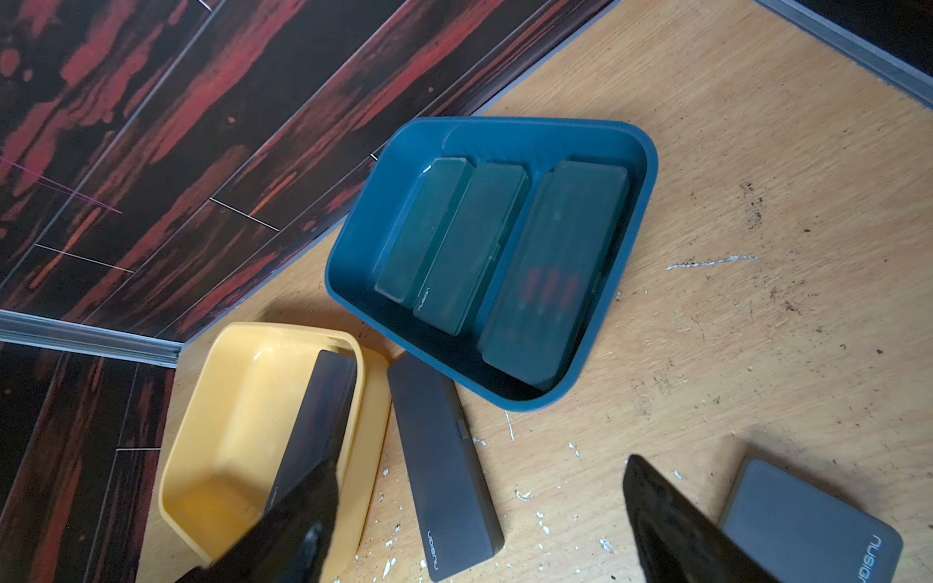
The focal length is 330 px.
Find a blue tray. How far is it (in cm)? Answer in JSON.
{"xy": [536, 144], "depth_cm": 34.6}
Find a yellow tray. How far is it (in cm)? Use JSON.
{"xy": [225, 458], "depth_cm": 50.9}
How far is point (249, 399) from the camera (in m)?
0.53
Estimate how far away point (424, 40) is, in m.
0.42
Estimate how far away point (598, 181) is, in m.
0.29
